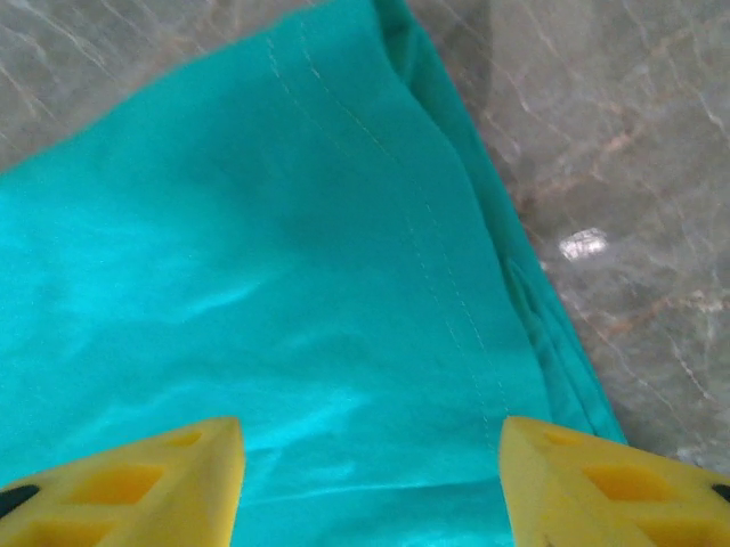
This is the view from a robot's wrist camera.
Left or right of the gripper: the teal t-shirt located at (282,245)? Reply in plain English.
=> Left!
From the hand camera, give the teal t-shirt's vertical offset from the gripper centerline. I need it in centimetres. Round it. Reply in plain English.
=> 3 centimeters up.
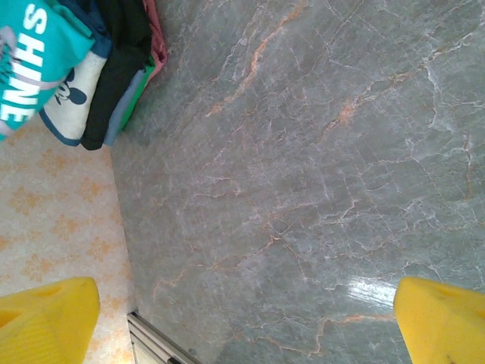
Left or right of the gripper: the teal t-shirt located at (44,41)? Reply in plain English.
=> Left!
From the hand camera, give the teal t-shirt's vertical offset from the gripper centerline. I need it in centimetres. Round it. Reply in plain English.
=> 7 centimeters up.
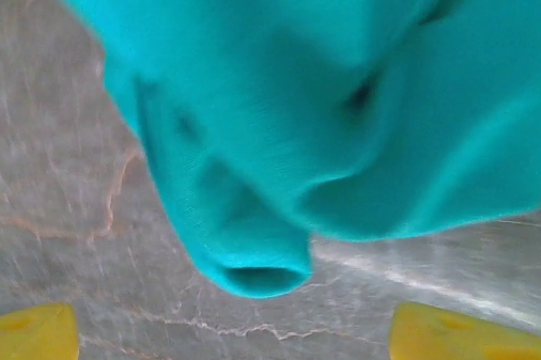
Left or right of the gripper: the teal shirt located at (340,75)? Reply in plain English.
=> Right!
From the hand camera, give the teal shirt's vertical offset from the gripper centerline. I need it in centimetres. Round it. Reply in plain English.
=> 5 centimeters up.
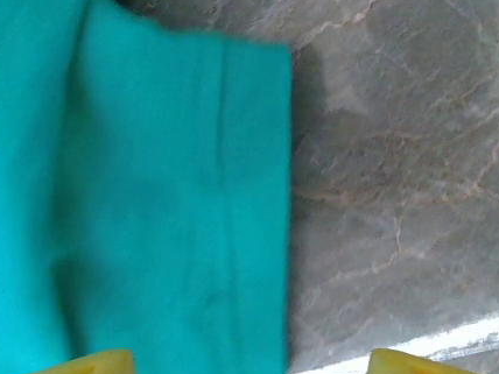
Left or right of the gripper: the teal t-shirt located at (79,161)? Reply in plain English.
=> Left!
